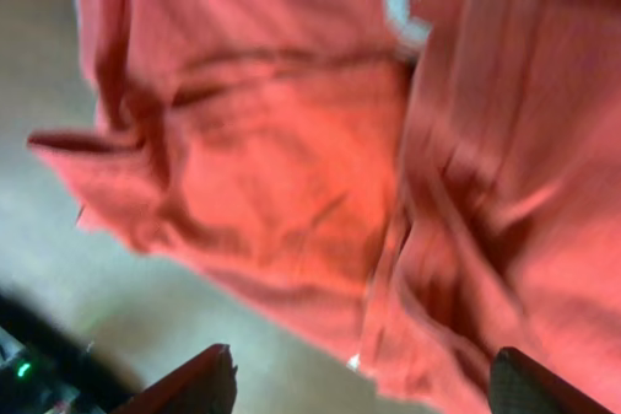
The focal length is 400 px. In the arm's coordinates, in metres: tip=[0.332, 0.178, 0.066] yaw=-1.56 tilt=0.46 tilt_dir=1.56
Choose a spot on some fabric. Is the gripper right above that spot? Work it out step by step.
Fabric: pixel (539, 200)
Going straight down, the gripper lands at: (421, 277)
Error right in the picture ~ 0.030 m
Error up in the picture ~ 0.031 m
Picture right, in the arm's axes = (cos(yaw), sin(yaw)) = (cos(-1.56), sin(-1.56)) = (0.011, -1.000)
Picture up, in the arm's axes = (-sin(yaw), cos(yaw)) = (1.000, 0.011)
Move = error right * picture right + error up * picture up = 0.030 * (0.011, -1.000) + 0.031 * (1.000, 0.011) = (0.031, -0.030) m
Target = tip + move = (0.332, 0.178) + (0.031, -0.030) = (0.363, 0.148) m
Length of the move = sqrt(0.031**2 + (-0.030)**2) = 0.043 m
Lined up (within 0.02 m)? 0.043 >= 0.02, so no
